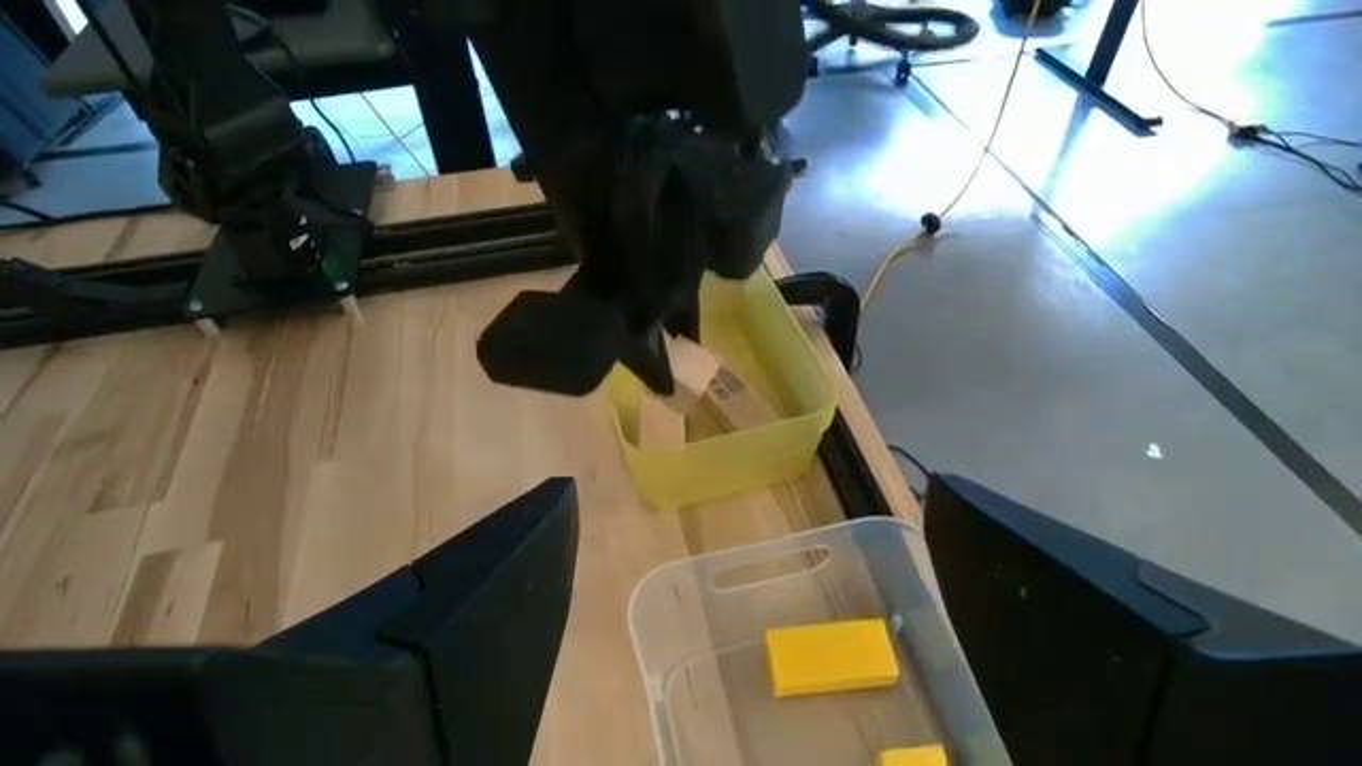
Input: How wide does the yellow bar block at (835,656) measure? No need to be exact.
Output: 3 centimetres
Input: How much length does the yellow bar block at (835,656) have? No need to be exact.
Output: 6 centimetres
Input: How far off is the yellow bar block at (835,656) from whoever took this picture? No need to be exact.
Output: 33 centimetres
